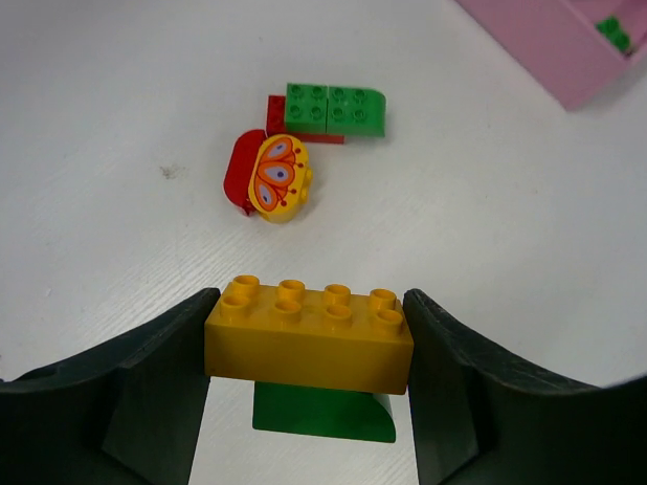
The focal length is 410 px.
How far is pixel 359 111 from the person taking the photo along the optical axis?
0.31 meters

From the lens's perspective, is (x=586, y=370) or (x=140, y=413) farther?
(x=586, y=370)

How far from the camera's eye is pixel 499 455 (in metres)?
0.06

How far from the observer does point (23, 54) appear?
1.138ft

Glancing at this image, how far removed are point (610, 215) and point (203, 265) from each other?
13.39 inches

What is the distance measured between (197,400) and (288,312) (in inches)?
1.51

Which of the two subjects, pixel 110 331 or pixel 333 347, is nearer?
pixel 333 347

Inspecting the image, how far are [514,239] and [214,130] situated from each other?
265 millimetres

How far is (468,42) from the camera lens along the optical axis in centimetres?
36.5

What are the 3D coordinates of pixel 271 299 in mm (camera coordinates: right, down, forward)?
(-17, 19, 136)

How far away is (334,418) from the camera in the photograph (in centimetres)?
12.6

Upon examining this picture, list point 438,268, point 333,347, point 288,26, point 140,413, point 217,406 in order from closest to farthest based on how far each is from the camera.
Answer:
point 140,413, point 333,347, point 217,406, point 438,268, point 288,26

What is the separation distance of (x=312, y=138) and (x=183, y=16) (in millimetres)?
162

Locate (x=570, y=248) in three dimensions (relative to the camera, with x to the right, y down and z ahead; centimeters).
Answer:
(20.4, 0.5, 33.7)

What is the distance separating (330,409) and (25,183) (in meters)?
0.33

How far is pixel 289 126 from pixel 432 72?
0.14 m

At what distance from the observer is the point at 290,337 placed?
0.387ft

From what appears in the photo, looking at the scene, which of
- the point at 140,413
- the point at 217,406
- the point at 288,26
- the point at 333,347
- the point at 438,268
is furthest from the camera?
the point at 288,26

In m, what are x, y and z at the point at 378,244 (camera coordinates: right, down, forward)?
(0.044, 0.002, 0.331)

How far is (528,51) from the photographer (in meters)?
0.35

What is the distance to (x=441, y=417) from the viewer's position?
91mm

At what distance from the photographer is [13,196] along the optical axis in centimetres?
32.6
